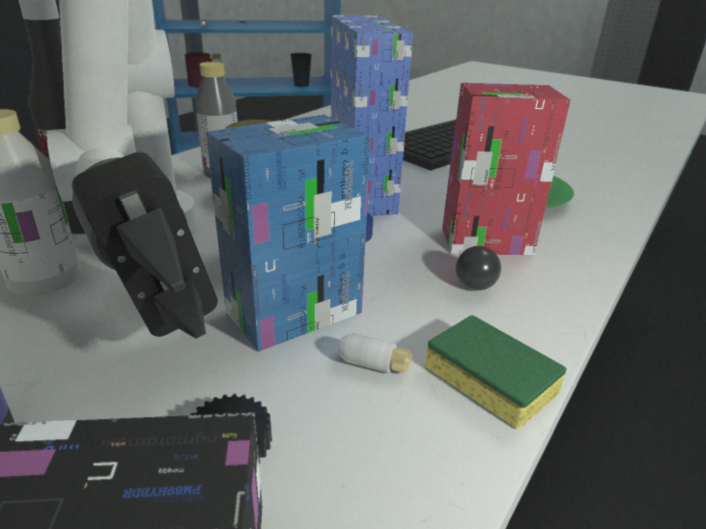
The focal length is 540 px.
Is the point at x=210, y=73 or is the box at x=373, y=97 the farther one from the camera?
Answer: The point at x=210, y=73 is the farther one.
Depth estimate for the plug at x=374, y=353, please. I need it in millimetres. Roughly is fine.
Answer: About 405mm.
In this image, which is closer: the bottle at x=21, y=208 or the point at x=477, y=188?
Answer: Should be the bottle at x=21, y=208.
Which of the point at x=231, y=254 and the point at x=131, y=155 is at the front, depth-wise?
Answer: That would be the point at x=131, y=155.
For this image, determine the depth of the point at x=332, y=218. I need it in millimetres. Roughly is fine.
Answer: That's 414mm.
depth of the point at x=297, y=262
I need it in millimetres. Roughly is fine.
Answer: Roughly 413mm.
I'd like the distance from the camera to the point at x=108, y=300. I need it in millimetres. Roughly is fine.
Answer: Roughly 486mm.
